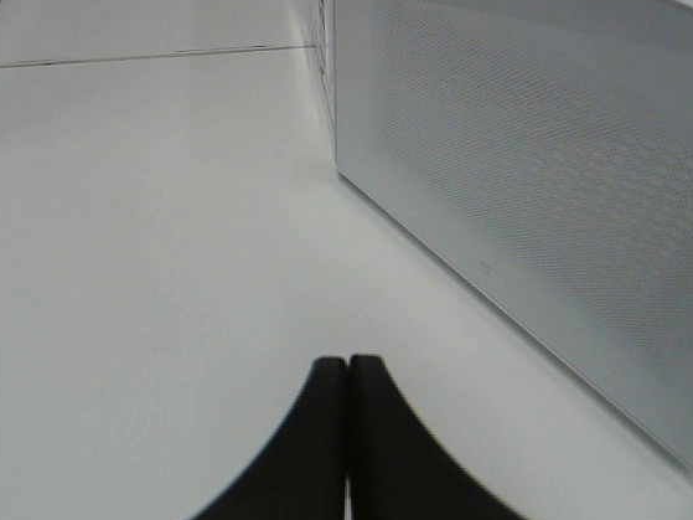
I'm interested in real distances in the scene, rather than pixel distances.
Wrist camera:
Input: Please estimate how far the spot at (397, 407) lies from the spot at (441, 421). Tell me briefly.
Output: Just about 306 mm.
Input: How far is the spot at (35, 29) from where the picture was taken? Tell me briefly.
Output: It's about 692 mm away.
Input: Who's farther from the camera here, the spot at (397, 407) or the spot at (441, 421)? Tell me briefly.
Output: The spot at (441, 421) is more distant.
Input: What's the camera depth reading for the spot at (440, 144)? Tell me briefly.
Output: I'd estimate 395 mm.
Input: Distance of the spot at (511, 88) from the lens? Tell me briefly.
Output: Somewhere near 325 mm.
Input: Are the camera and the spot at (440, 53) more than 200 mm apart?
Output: yep
